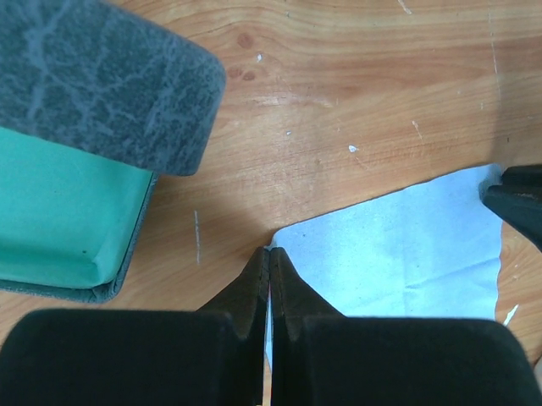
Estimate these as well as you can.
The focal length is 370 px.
Figure out the depth difference between the spot at (345, 287) and the closer spot at (230, 92)
Give it in cm. Answer: 4.3
Figure out the depth difference between the spot at (416, 168) and the closer spot at (397, 19)
Give it in cm. Answer: 2.5
Figure out the depth difference between the spot at (361, 205) and the closer spot at (123, 232)
Give it in cm. Answer: 3.7
